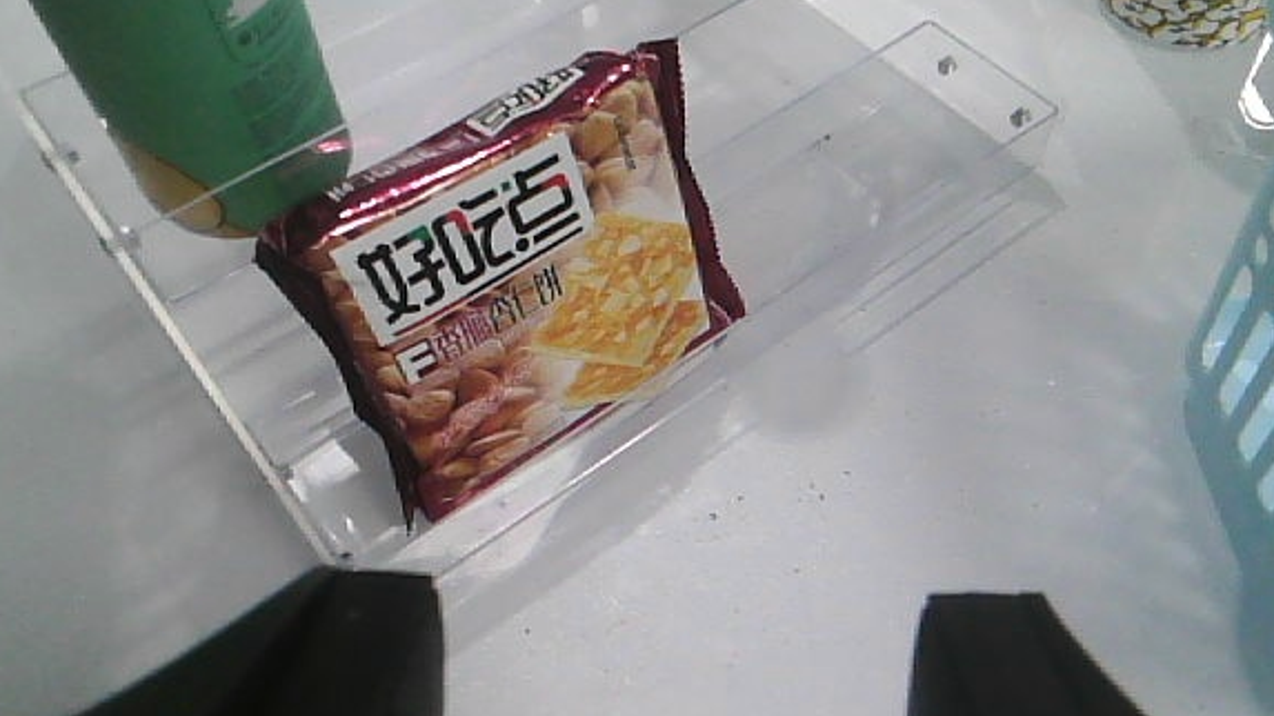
I'd like to know the width of the maroon-edged snack packet @ [505, 281]. Reply in plain English.
I'd say 135 millimeters.
Which of the maroon-edged snack packet @ [505, 281] and the green bottle @ [174, 18] is the camera farther from? Reply in plain English.
Looks like the maroon-edged snack packet.
